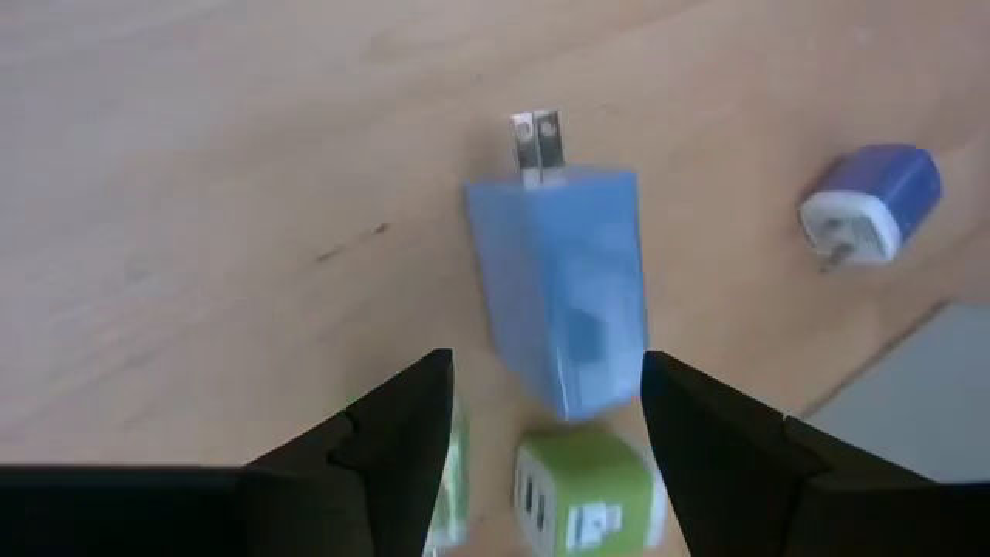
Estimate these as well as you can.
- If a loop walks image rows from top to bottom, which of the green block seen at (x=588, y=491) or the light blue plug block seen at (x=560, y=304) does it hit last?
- The green block
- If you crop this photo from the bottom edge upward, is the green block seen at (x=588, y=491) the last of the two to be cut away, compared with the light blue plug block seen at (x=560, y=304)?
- No
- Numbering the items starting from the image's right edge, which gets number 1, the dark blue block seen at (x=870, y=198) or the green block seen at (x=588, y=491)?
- The dark blue block
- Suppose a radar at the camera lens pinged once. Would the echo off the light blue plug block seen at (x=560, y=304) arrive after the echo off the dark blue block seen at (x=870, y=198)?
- No
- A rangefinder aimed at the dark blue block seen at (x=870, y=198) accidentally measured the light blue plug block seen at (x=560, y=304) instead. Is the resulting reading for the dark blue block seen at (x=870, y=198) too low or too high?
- Too low
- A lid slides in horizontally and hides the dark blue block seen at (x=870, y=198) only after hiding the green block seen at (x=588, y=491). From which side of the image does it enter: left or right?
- Left
